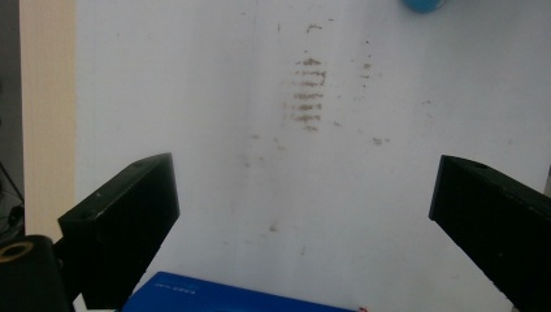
Query: What's the z-distance of the point at (x=300, y=70) from the camera?
Result: About 285 mm
Query: How far does the point at (x=369, y=43) lie from the point of view of this shot?
Result: About 273 mm
Query: Tell me how far it is between the point at (x=300, y=70) and the point at (x=39, y=48).
Result: About 323 mm
Query: What distance is the point at (x=484, y=190) from the camera at?
Result: About 75 mm
